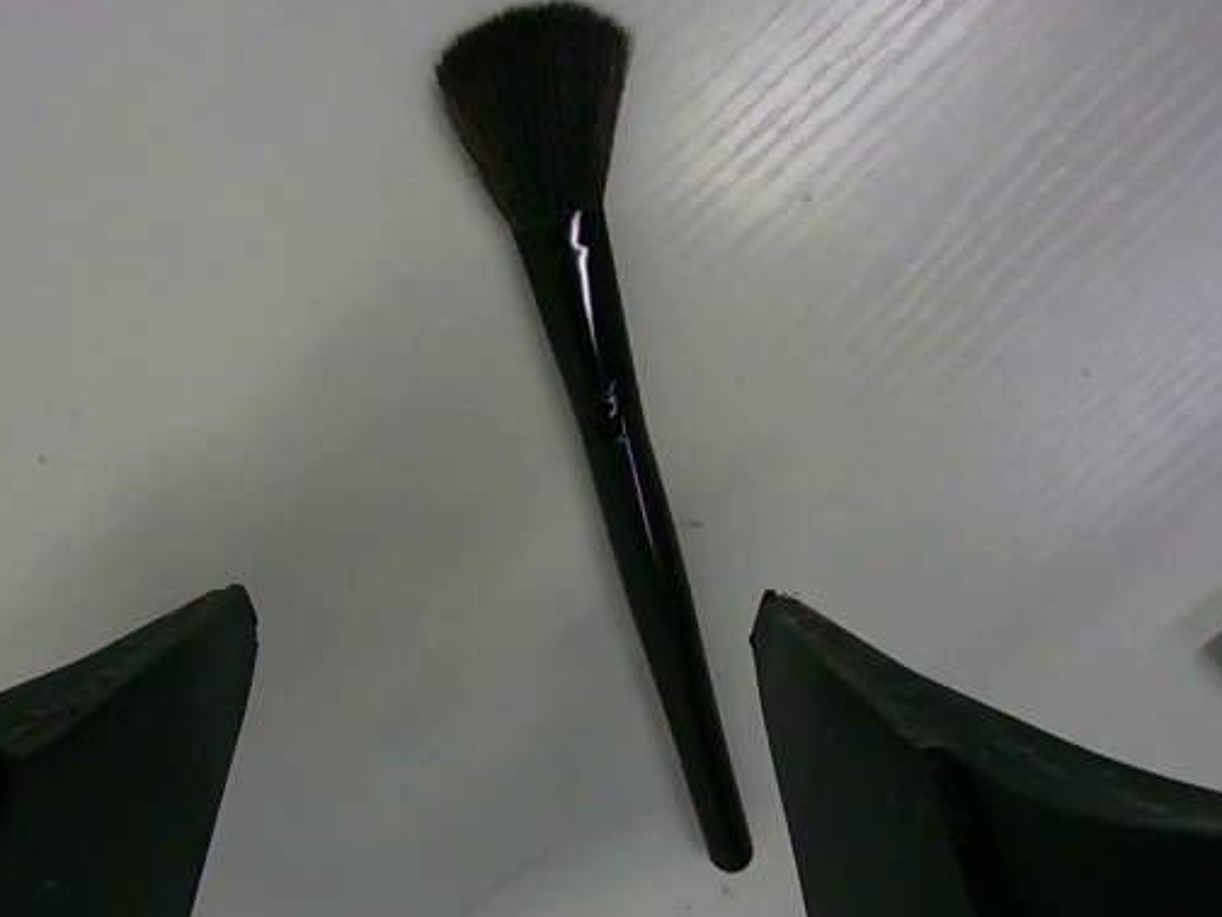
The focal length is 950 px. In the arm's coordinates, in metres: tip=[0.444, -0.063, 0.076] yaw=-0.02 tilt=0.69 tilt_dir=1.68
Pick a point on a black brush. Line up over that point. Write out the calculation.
Black brush: pixel (532, 81)
Going straight down, the gripper lands at: (543, 524)
Error right in the picture ≈ 0.000 m
Error up in the picture ≈ 0.090 m
Picture right, in the arm's axes = (cos(yaw), sin(yaw)) = (cos(-0.02), sin(-0.02)) = (1.000, -0.020)
Picture up, in the arm's axes = (-sin(yaw), cos(yaw)) = (0.020, 1.000)
Move = error right × picture right + error up × picture up = 0.000 × (1.000, -0.020) + 0.090 × (0.020, 1.000) = (0.002, 0.090) m
Goal = tip + move = (0.444, -0.063) + (0.002, 0.090) = (0.446, 0.027) m
Distance to move = √(0.002² + 0.090²) = 0.090 m
Lined up to begin with (within 0.02 m)? 0.090 ≥ 0.02, so no
